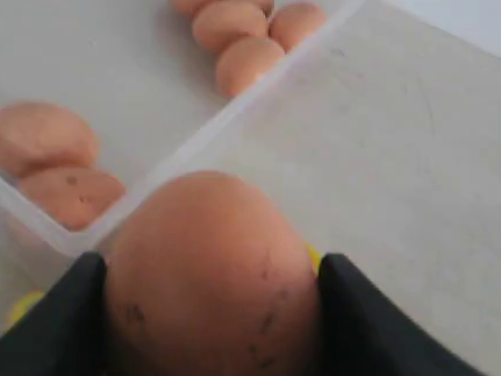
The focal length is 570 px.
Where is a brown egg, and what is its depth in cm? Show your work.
Pixel: (250, 56)
Edge pixels: (216, 87), (270, 40)
Span in the image = √((270 − 216)² + (87 − 40)²) = 72 px
Actual span ≈ 4.9 cm
Distance = focal length × actual span ÷ span in the image = 570 × 4.9 ÷ 72 = 38.8 cm
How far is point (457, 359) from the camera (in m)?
0.081
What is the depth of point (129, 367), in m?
0.095
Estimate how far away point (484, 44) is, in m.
0.540
